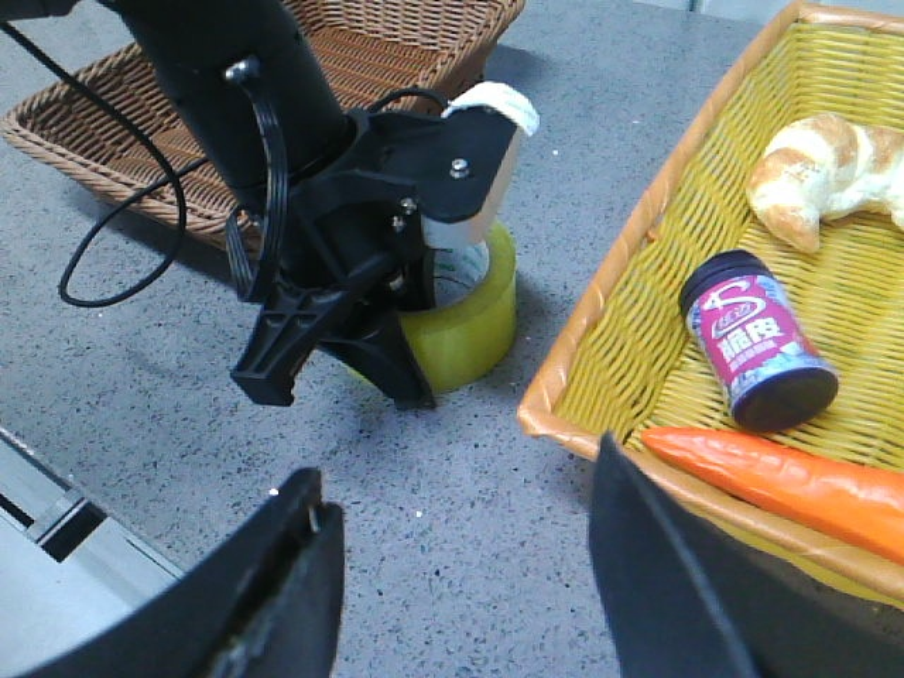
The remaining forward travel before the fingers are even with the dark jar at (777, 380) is 17.7 centimeters.
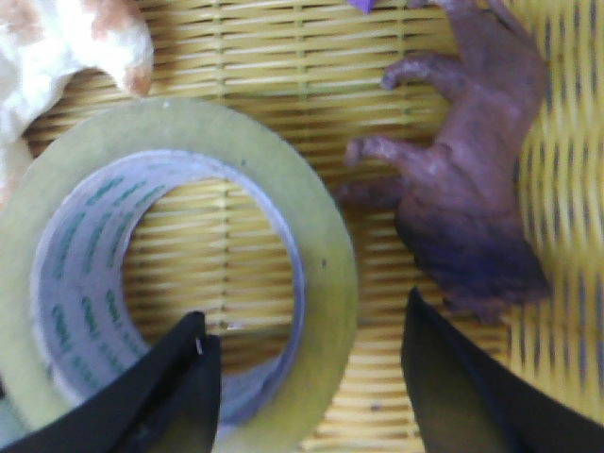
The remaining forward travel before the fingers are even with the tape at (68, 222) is 3.5 centimeters.
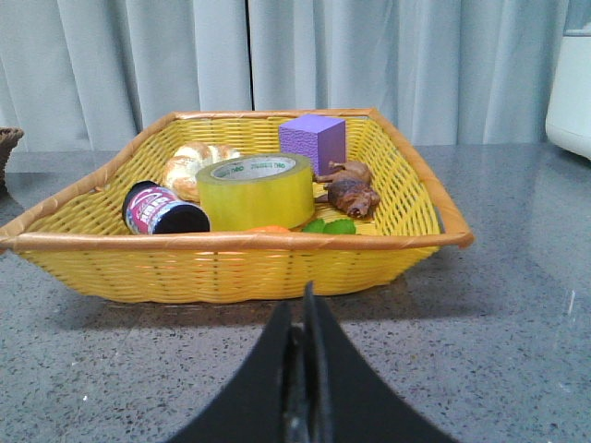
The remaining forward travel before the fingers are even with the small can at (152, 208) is 23.8 centimeters.
